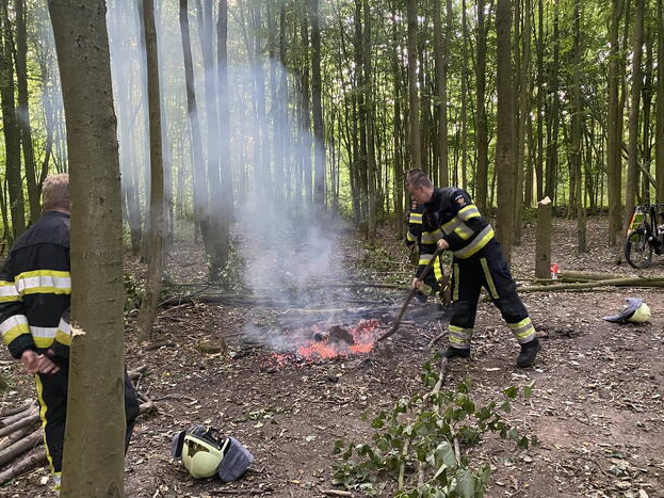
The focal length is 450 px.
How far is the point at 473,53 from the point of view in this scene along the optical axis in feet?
46.5

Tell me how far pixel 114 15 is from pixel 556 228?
15477mm

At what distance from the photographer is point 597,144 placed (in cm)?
2097

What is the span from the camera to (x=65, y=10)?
1.59 metres

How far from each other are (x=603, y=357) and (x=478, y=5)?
1032cm

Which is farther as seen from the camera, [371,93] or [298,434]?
[371,93]

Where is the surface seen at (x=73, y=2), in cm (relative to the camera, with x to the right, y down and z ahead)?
(-92, -88, 159)

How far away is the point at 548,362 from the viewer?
4.56 m

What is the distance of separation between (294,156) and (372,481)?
19.0 meters

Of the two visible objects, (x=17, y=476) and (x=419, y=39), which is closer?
(x=17, y=476)

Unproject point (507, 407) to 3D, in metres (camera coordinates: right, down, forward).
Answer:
(1.11, 1.00, 2.88)

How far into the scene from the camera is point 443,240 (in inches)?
178

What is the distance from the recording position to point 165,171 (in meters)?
14.4

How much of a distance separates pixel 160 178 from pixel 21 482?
3.45 m

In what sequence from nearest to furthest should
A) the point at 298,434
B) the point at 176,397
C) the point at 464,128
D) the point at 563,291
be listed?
the point at 298,434
the point at 176,397
the point at 563,291
the point at 464,128

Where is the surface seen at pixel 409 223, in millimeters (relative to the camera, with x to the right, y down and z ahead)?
(897, -295, 5231)

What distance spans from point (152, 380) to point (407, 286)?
4.26 m

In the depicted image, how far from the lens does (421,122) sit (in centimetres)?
1501

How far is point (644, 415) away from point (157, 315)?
5.95 meters

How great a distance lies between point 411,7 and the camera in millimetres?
7473

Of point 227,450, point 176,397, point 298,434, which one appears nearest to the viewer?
point 227,450

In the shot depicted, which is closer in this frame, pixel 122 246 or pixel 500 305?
pixel 122 246

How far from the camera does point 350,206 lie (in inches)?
1016
